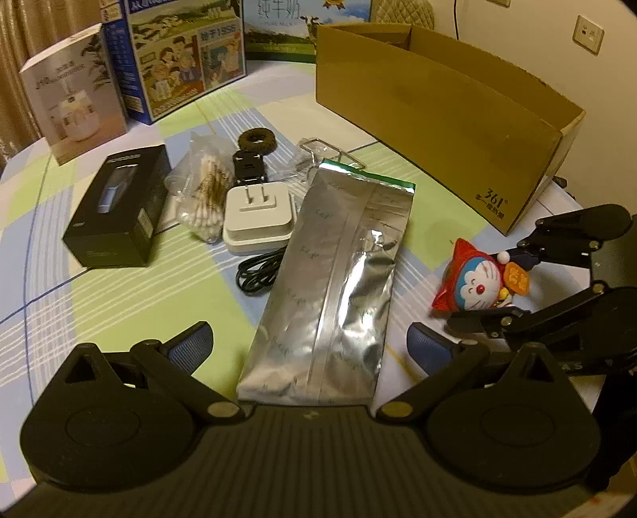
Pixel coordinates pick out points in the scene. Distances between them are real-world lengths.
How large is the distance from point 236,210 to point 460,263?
0.178 m

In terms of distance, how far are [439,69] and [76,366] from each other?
0.329 metres

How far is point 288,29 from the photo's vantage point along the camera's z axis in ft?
1.596

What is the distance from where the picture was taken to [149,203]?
243mm

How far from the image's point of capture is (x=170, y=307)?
8.46 inches

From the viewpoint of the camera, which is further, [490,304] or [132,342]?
[132,342]

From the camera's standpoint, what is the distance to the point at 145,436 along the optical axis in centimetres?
4.6

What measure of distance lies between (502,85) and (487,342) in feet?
1.266

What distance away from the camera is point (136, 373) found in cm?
7.8

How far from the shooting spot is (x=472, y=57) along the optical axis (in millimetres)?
345

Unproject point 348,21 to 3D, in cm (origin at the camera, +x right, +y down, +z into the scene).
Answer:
(7.3, -44.9, 44.6)

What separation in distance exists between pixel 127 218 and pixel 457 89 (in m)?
0.315

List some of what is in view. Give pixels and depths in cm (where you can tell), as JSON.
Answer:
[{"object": "open cardboard box", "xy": [438, 104], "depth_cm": 25.3}, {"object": "dark ring", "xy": [257, 140]}, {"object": "clear plastic bag", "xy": [319, 154]}, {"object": "black cable", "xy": [255, 271]}, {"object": "white charger", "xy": [259, 215], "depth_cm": 23.8}, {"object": "figurine", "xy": [474, 279], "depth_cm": 17.0}]

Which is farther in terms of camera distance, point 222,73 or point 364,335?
point 222,73

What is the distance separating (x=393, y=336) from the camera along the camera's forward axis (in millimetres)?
204

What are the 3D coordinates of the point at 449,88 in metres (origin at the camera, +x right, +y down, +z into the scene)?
(0.132, -0.157, 0.231)

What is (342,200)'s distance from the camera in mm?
207
